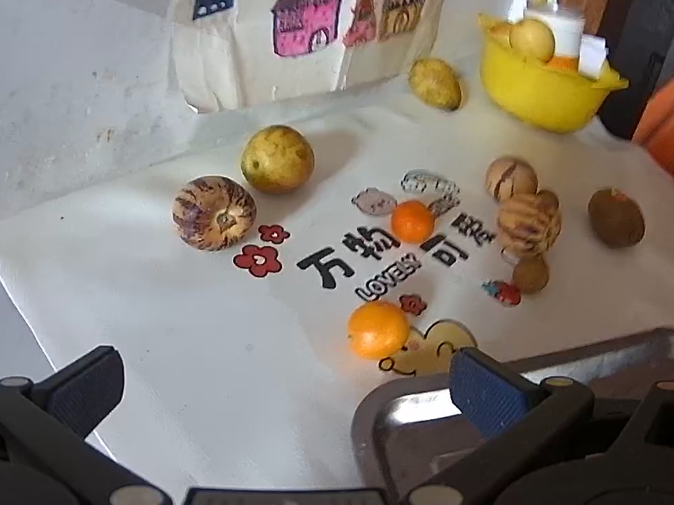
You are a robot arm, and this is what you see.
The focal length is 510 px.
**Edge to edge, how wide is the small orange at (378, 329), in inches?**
1.4

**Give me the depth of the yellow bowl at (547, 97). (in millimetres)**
555

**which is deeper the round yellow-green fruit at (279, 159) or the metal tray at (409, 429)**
round yellow-green fruit

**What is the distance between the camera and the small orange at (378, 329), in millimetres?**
281

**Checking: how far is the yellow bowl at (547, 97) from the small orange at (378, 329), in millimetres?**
441

